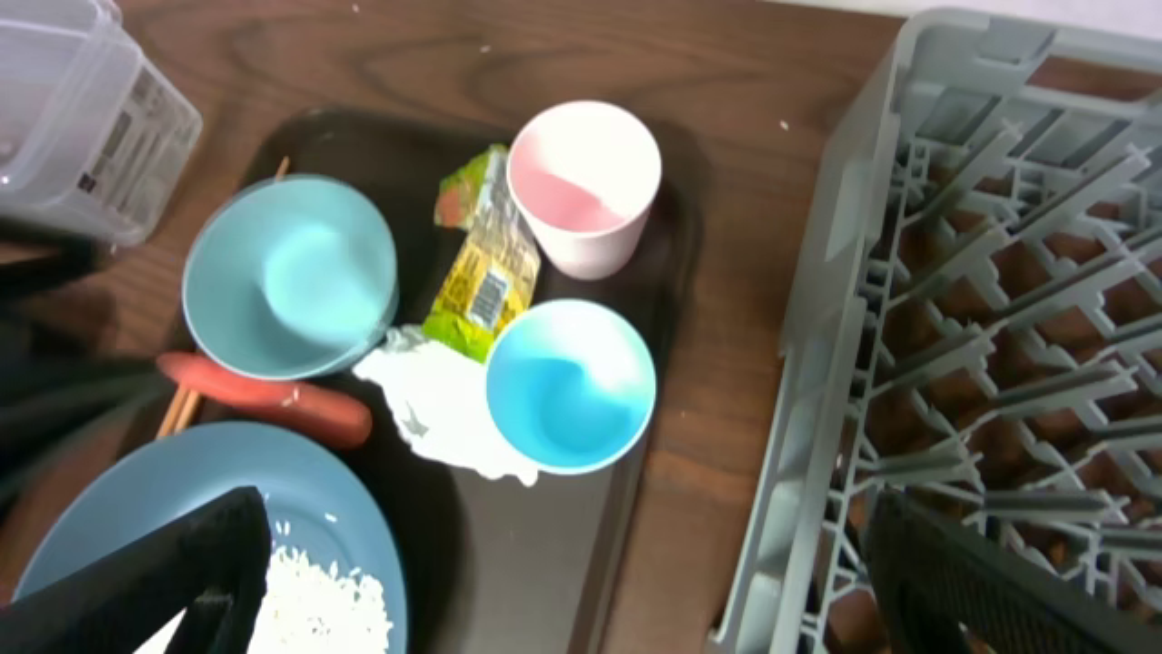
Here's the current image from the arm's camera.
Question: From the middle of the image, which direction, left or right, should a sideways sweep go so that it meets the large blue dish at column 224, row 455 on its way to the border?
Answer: left

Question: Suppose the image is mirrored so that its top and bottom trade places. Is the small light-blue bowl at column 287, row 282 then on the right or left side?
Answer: left

